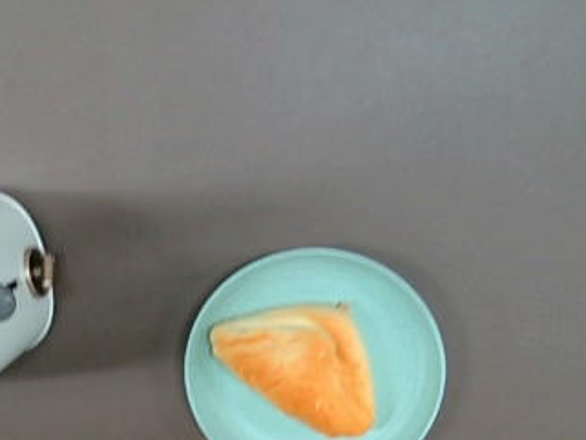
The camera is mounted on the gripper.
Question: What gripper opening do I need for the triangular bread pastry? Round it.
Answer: about 10 centimetres

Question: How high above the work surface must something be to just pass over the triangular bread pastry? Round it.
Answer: about 5 centimetres

